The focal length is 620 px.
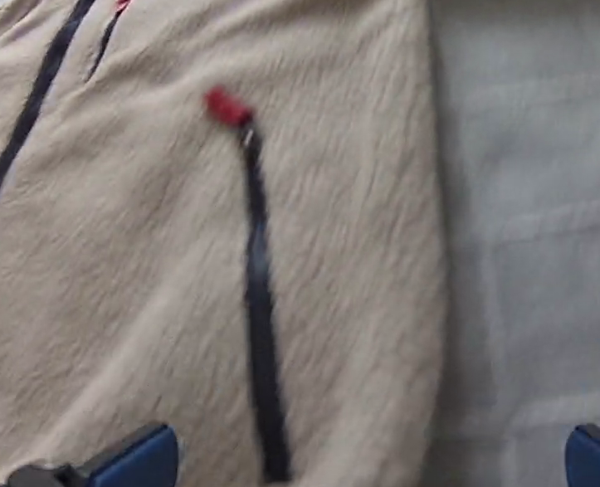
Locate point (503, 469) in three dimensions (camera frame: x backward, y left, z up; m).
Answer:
(-0.157, -0.056, -0.063)

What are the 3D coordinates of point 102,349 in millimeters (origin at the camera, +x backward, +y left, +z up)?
(-233, 79, -41)

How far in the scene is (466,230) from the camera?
8.25 inches

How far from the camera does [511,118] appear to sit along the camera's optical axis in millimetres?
232

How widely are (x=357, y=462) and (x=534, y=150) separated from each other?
0.135m

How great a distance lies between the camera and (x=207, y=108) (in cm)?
29.2

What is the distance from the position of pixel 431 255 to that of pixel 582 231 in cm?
5.4

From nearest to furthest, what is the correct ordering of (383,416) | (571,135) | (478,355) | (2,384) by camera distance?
(383,416), (478,355), (571,135), (2,384)

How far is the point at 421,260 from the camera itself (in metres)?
0.186

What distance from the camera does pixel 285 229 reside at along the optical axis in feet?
0.733

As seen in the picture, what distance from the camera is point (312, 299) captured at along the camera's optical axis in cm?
19.9

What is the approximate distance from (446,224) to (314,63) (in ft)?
0.361

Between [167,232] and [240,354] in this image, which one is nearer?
[240,354]

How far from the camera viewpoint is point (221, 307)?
21.5 centimetres

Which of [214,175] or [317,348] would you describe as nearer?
[317,348]

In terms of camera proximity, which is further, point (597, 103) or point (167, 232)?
point (167, 232)

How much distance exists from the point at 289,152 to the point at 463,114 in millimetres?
73

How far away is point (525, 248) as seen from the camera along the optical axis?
19.6cm

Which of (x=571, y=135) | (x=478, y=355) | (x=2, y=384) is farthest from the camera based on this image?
(x=2, y=384)

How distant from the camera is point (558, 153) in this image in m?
0.213

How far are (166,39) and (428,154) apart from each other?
0.219 m

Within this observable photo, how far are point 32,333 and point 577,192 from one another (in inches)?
9.10

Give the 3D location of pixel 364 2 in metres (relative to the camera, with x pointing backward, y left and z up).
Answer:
(-0.281, -0.029, 0.116)
